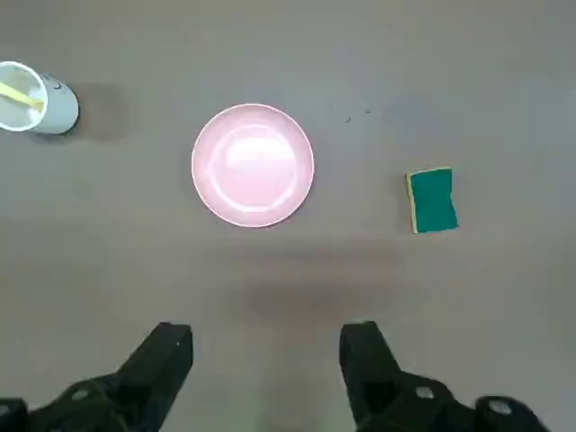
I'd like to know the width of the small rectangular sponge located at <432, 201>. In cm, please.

6.9 centimeters

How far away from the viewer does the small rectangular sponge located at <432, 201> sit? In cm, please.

56.8 centimeters

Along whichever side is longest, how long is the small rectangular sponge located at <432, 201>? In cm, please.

10.3 centimeters

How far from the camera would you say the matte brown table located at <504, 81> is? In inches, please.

22.2 inches

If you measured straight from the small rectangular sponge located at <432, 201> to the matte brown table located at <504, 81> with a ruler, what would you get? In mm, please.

229 millimeters

